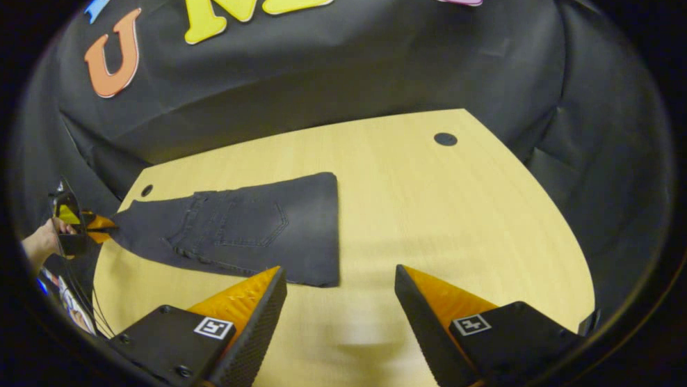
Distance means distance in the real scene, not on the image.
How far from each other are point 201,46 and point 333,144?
0.46 metres

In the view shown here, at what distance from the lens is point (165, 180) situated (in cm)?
54.6

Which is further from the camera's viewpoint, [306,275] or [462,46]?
[462,46]

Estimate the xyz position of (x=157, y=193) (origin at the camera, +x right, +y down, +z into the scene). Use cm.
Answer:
(-56.0, 1.3, 50.4)

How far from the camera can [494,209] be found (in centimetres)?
31.4

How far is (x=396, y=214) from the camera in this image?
0.35 m

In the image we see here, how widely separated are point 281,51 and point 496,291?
649mm

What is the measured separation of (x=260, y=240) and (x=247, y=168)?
10.14 inches

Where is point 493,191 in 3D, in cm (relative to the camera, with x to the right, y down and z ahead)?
(27.1, 0.0, 34.0)

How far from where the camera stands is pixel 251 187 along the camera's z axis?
1.351 ft

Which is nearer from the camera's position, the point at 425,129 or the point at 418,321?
the point at 418,321

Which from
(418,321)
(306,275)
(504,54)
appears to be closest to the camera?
(418,321)

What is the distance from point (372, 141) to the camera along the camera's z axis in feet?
1.64

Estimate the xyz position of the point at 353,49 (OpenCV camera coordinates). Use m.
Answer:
(0.025, -0.365, 0.407)

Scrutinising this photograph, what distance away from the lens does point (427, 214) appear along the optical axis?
341 millimetres

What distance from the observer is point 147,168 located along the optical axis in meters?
0.65

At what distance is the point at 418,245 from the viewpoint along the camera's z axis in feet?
1.01

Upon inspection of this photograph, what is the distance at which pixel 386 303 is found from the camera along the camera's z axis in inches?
10.01

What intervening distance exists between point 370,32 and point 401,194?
406 mm

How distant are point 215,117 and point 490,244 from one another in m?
0.71

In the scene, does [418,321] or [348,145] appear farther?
[348,145]

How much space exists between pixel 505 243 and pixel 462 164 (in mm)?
202

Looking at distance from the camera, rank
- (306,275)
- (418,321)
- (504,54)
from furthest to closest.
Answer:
(504,54), (306,275), (418,321)
